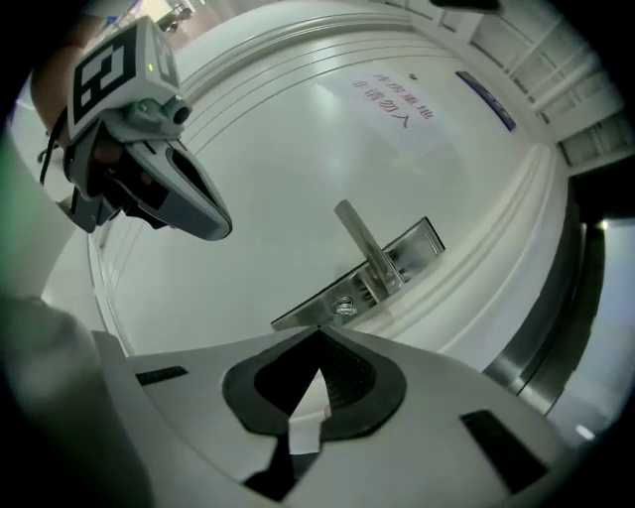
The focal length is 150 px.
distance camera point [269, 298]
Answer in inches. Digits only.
10
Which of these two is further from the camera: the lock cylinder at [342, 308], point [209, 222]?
lock cylinder at [342, 308]
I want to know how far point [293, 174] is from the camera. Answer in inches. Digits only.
9
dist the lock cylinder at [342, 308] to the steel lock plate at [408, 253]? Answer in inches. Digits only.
5
